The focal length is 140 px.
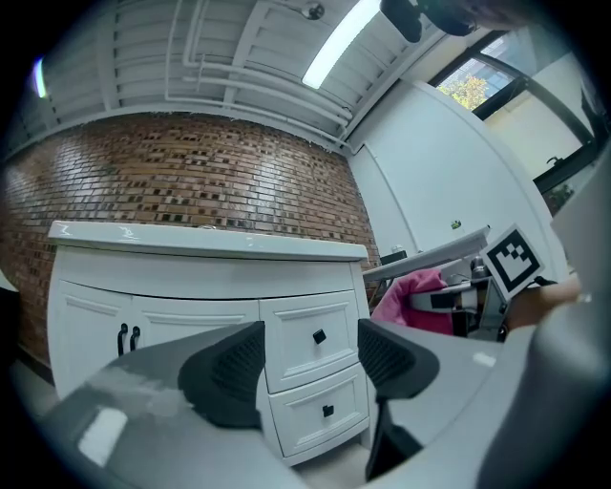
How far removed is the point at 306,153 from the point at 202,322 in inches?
65.98

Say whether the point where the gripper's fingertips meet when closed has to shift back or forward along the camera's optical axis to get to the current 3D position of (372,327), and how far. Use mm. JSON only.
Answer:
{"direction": "back", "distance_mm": 34}

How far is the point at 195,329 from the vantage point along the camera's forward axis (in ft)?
0.747

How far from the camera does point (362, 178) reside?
5.089 ft

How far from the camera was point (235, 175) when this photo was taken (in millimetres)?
932

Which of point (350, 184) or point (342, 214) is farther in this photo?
point (350, 184)

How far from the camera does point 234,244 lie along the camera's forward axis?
291mm

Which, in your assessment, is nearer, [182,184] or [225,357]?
[225,357]

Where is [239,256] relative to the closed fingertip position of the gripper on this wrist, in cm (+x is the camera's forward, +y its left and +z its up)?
(20.6, 16.9, 3.0)

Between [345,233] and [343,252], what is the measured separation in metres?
0.847

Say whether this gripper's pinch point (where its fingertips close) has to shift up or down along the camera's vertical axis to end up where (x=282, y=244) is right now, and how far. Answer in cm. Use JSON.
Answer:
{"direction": "up", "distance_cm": 5.9}

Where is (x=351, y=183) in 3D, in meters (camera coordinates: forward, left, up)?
(1.578, -0.514, 0.740)

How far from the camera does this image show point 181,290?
240 mm

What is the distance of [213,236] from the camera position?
0.276 metres

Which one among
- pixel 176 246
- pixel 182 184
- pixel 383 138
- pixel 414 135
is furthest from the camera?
pixel 383 138

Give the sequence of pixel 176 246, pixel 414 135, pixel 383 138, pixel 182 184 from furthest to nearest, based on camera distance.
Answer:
pixel 383 138, pixel 414 135, pixel 182 184, pixel 176 246

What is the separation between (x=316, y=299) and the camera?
37.0 cm

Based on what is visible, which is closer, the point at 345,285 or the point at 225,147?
the point at 345,285

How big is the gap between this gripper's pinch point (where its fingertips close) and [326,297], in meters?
0.291

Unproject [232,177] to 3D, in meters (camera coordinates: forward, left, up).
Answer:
(0.919, 0.550, 0.506)

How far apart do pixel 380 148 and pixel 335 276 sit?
1.653m

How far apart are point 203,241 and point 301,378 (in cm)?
38.5

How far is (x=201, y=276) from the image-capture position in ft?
0.889

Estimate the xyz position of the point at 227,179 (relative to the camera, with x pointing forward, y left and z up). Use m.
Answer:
(0.896, 0.574, 0.483)

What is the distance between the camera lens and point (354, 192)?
60.47 inches

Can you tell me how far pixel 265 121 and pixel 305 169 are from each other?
0.846 meters

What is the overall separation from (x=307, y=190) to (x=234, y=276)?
107.0cm
